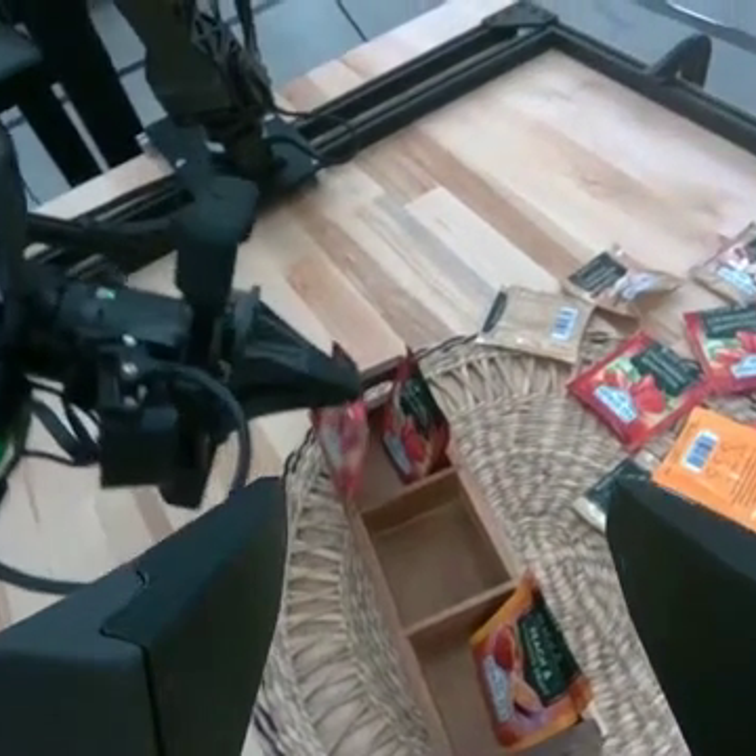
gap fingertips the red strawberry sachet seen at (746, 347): 17.5 inches.
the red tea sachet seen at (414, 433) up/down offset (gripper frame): 4.9 inches down.
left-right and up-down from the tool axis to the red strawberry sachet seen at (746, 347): 9.6 inches to the right, then 3.5 inches down.
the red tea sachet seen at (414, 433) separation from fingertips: 12.4 inches.
